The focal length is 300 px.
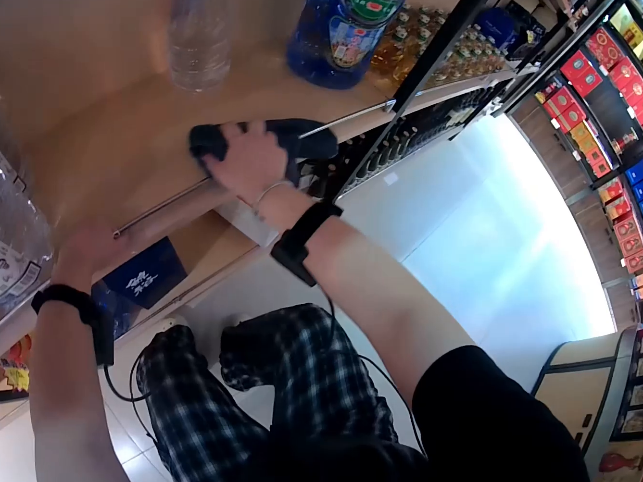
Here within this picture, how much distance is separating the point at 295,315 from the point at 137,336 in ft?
1.782

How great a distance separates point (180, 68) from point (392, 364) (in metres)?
0.588

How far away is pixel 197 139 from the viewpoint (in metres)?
0.361

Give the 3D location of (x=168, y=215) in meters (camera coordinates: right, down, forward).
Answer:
(-0.213, -0.037, 0.375)

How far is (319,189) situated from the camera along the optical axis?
3.321 ft

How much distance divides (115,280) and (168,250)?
151mm

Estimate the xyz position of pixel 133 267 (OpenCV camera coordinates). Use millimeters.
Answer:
(-401, 55, 538)

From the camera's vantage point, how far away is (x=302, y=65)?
53.2 cm

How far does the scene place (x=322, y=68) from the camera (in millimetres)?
534

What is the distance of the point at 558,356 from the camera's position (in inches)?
56.76

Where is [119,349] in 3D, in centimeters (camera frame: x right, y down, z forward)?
(-59.7, 32.5, 68.6)

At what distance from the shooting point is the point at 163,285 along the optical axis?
2.379 feet

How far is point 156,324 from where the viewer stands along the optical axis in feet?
2.621

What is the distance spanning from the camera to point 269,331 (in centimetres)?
64.0

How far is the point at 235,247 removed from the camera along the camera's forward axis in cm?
91.3

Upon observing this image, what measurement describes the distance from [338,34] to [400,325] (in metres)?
0.485

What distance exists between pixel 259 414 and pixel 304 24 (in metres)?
1.068

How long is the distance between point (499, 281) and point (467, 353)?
1581 mm
